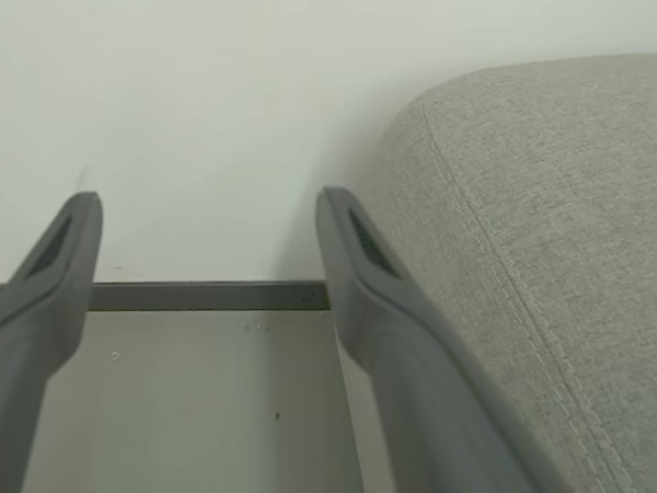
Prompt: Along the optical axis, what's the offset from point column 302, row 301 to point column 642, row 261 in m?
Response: -0.374 metres

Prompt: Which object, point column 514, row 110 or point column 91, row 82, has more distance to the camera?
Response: Point column 91, row 82

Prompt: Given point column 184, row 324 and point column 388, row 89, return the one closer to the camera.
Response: Point column 388, row 89

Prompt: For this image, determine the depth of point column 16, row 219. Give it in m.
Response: 0.485 metres

